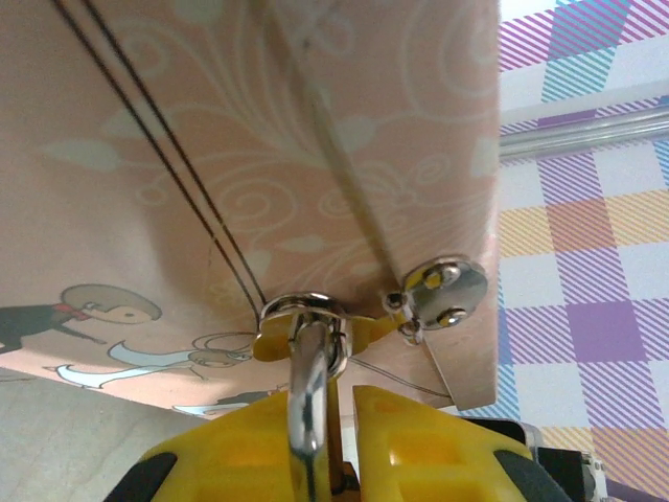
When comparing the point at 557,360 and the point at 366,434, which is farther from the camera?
the point at 557,360

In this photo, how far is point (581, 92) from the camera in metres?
0.642

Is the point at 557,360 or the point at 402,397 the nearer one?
the point at 402,397

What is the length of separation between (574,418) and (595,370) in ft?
0.249

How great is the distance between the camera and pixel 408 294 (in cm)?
7.3

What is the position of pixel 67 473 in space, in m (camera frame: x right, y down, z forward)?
(-0.075, 0.064, 0.117)

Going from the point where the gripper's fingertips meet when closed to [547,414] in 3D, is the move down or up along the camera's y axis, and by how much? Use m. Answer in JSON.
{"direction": "down", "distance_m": 0.199}

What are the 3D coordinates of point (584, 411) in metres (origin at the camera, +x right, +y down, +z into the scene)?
(0.362, 0.225, 0.574)

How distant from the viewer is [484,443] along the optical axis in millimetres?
65

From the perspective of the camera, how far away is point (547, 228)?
0.685 metres

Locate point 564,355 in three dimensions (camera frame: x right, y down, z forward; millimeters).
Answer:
(353, 153, 608)

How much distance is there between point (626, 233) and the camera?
641mm

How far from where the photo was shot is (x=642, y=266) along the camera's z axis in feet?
2.025

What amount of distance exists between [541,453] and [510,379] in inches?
19.43

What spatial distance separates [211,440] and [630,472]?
676 mm

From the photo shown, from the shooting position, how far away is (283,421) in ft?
0.237

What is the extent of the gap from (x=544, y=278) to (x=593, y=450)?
0.822ft

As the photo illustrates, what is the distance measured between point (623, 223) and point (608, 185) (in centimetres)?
7.1

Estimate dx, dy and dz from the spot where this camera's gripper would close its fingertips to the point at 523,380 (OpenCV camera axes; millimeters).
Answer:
(293, 157, 521)

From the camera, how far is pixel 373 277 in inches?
2.74

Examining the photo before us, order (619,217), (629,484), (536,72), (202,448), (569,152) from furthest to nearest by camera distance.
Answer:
(569,152) → (619,217) → (536,72) → (629,484) → (202,448)

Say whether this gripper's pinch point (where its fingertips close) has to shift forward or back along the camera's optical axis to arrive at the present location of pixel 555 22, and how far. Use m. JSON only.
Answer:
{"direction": "forward", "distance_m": 0.439}

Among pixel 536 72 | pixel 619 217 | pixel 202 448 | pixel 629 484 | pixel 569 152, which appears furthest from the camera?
pixel 569 152

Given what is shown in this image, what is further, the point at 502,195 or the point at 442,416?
the point at 502,195

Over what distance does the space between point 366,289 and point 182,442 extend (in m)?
0.039

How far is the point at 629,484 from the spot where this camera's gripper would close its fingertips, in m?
0.644

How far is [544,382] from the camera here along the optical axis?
60.4 centimetres
